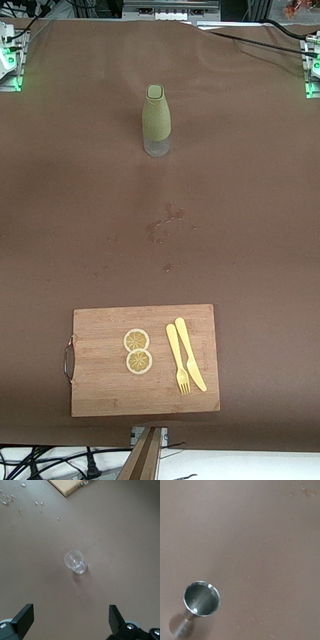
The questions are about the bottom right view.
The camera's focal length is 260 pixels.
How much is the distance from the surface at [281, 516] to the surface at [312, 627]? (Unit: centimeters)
About 27.6 cm.
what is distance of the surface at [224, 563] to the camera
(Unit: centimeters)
About 50.9 cm.
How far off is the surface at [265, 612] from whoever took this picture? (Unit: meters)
About 0.491 m.
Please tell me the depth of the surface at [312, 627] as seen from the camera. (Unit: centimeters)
About 52.3 cm.
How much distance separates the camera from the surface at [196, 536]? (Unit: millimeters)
About 512 mm.
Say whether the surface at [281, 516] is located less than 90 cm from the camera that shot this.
Yes.
